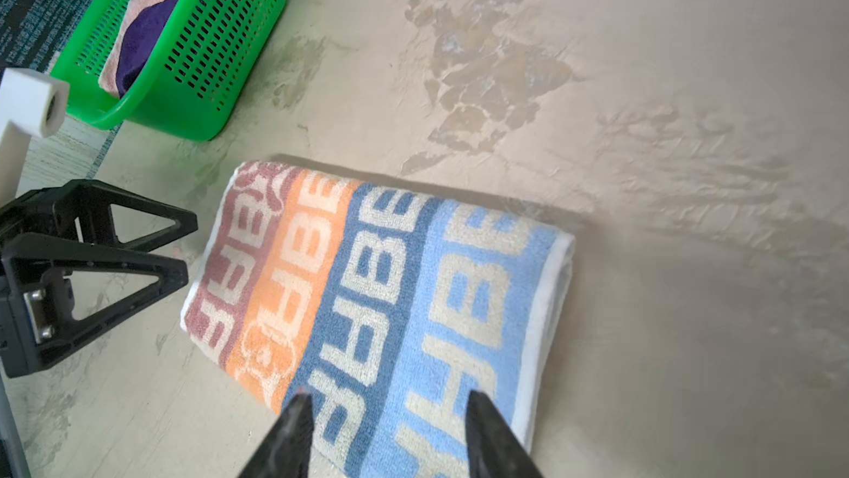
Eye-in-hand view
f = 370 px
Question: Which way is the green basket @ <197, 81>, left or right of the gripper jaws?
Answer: Going by the photo, left.

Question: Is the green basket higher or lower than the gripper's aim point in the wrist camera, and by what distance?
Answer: Offset is 3.0 centimeters up.

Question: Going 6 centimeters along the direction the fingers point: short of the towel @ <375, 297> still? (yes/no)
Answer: yes

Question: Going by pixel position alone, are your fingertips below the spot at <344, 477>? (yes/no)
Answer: No.

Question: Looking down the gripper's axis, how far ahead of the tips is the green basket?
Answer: 30.7 centimeters along the approach axis.

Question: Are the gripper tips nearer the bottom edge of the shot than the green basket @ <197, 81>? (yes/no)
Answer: Yes.

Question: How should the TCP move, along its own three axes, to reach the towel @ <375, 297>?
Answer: You'd move 0.6 centimeters left, 5.1 centimeters down and 10.5 centimeters forward.

